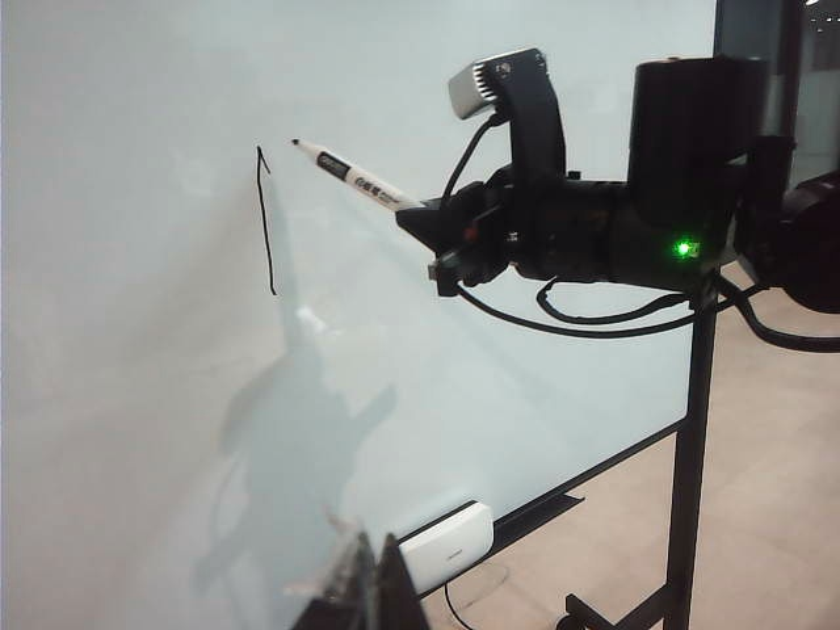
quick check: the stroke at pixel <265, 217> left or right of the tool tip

left

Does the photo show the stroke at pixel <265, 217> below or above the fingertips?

above

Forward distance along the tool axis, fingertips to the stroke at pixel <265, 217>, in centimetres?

39.5

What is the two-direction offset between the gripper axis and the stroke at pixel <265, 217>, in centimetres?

left by 12.8, down by 8.4

